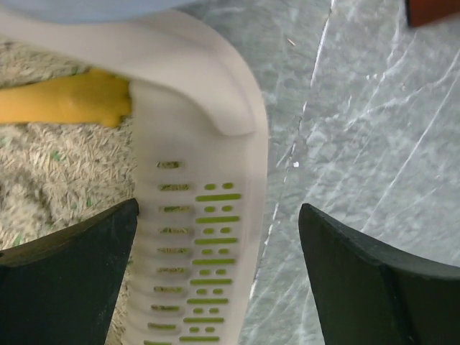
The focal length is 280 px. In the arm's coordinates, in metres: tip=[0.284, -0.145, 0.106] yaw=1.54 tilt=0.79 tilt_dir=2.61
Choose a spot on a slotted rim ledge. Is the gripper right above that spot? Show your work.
Slotted rim ledge: at (194, 237)
Where the gripper would land: (212, 203)
Error right in the image ≈ -0.009 m
Error up in the image ≈ -0.020 m
Image right, in the arm's axes = (cos(yaw), sin(yaw)) = (cos(1.54), sin(1.54)) = (0.031, 1.000)
Image up, in the arm's axes = (-sin(yaw), cos(yaw)) = (-1.000, 0.031)
Move = error right × image right + error up × image up = -0.009 × (0.031, 1.000) + (-0.020) × (-1.000, 0.031) = (0.020, -0.010) m
New position = tip + move = (0.284, -0.145) + (0.020, -0.010) = (0.304, -0.155) m
Distance to move = √(0.020² + (-0.010)²) = 0.022 m
Lined up (within 0.02 m)? 0.022 ≥ 0.02, so no
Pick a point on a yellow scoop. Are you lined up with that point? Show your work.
Yellow scoop: at (68, 97)
Where the gripper would land: (212, 203)
Error right in the image ≈ -0.070 m
Error up in the image ≈ 0.058 m
Image right, in the arm's axes = (cos(yaw), sin(yaw)) = (cos(1.54), sin(1.54)) = (0.031, 1.000)
Image up, in the arm's axes = (-sin(yaw), cos(yaw)) = (-1.000, 0.031)
Move = error right × image right + error up × image up = -0.070 × (0.031, 1.000) + 0.058 × (-1.000, 0.031) = (-0.060, -0.068) m
New position = tip + move = (0.284, -0.145) + (-0.060, -0.068) = (0.224, -0.213) m
Distance to move = √((-0.060)² + (-0.068)²) = 0.091 m
Lined up (within 0.02 m)? 0.091 ≥ 0.02, so no
